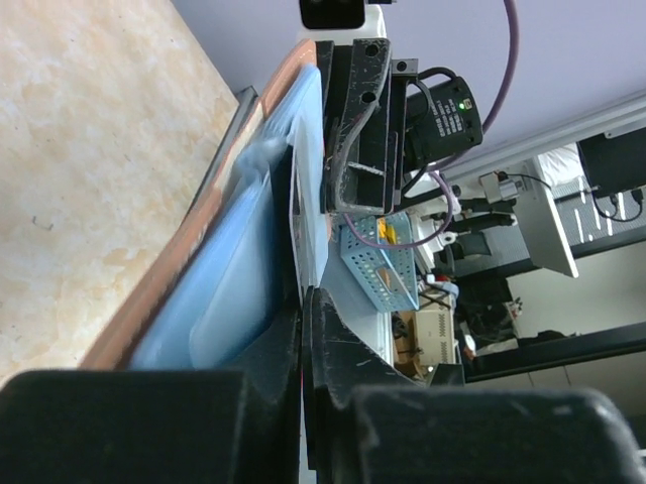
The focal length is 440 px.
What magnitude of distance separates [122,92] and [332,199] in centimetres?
34.8

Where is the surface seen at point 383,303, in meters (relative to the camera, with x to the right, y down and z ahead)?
(0.123, 0.127, 0.910)

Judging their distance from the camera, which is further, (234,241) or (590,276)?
(590,276)

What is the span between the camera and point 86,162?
1.198 feet

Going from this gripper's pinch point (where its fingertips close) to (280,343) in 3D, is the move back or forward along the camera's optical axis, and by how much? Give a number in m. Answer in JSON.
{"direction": "back", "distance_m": 0.051}

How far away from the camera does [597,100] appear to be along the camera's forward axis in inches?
27.75

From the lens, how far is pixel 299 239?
0.137 m

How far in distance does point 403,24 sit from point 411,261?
0.478 meters

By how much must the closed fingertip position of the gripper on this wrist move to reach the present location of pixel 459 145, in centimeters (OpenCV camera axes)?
(10.8, -9.3, 18.5)

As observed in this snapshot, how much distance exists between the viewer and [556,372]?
4.211 metres

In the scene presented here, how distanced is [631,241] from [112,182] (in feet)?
17.012

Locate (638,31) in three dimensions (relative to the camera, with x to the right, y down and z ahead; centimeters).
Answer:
(44.6, -29.8, 62.4)

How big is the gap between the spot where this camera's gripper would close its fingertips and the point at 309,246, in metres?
0.018

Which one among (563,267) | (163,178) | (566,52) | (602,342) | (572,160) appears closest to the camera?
(163,178)

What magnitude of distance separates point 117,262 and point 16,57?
179 millimetres

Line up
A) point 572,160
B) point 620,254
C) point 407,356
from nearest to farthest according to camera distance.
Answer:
point 572,160 < point 407,356 < point 620,254

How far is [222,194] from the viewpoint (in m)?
0.107

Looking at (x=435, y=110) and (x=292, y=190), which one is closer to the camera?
(x=292, y=190)

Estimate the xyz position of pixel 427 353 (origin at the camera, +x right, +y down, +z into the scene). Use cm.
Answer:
(72.3, 77.5, 305.1)

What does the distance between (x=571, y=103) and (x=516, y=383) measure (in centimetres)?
420.5

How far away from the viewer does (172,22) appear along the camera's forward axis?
564 millimetres

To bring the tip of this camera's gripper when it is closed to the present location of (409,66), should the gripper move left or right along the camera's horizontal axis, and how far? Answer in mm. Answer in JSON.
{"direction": "right", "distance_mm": 56}

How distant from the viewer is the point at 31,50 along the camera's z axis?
34.9cm

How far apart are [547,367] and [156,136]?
462.7 cm

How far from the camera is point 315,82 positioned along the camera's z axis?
161 millimetres

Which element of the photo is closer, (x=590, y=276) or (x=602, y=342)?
(x=602, y=342)

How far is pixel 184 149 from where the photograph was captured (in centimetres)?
50.0
